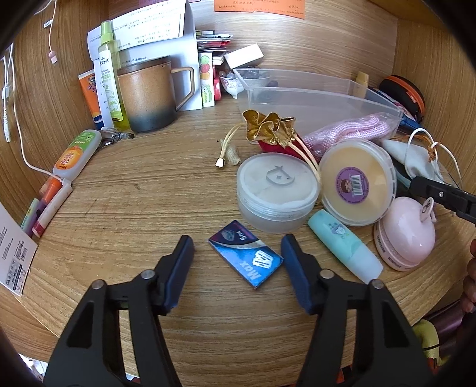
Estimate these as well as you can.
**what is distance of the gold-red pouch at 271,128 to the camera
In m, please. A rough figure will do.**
0.13 metres.

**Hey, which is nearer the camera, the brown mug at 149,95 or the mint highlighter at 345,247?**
The mint highlighter.

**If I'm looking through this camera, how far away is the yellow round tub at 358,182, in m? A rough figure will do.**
0.12 metres.

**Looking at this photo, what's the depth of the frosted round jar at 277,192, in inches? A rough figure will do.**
5 inches.

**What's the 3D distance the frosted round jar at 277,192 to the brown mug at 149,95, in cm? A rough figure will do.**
23 centimetres.

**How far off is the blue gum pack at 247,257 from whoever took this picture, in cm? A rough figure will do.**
11 centimetres.

